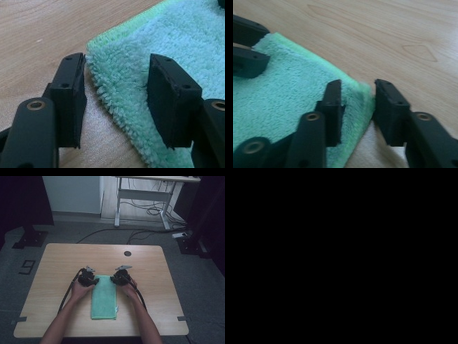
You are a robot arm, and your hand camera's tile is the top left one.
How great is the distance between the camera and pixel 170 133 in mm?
77

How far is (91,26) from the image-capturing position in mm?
128

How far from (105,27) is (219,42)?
63 mm

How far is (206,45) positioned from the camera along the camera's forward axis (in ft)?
0.369

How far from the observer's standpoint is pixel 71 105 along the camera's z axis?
7.3 cm

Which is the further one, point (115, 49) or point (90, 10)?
point (90, 10)

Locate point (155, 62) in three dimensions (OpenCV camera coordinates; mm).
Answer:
(18, -9, 89)

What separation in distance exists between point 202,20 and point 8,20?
0.366 feet

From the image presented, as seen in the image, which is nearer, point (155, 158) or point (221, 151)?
point (221, 151)

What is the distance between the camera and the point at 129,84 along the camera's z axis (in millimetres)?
100

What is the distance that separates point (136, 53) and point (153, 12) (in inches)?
1.20

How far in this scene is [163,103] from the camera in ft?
0.271

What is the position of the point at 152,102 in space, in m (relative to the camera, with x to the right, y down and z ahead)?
(0.017, 0.008, 0.095)

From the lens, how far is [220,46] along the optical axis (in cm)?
11.3

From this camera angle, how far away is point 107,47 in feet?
0.330

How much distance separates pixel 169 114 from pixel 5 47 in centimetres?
9.4

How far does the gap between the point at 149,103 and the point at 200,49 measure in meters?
0.041

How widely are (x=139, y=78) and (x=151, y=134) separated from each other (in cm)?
2.6

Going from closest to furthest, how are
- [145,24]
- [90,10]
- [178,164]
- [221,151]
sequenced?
1. [221,151]
2. [178,164]
3. [145,24]
4. [90,10]

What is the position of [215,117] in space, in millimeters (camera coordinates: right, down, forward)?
(30, 10, 65)

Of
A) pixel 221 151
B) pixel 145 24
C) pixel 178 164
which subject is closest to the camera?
pixel 221 151

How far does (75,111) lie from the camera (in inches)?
2.95

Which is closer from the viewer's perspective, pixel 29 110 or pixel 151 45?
pixel 29 110
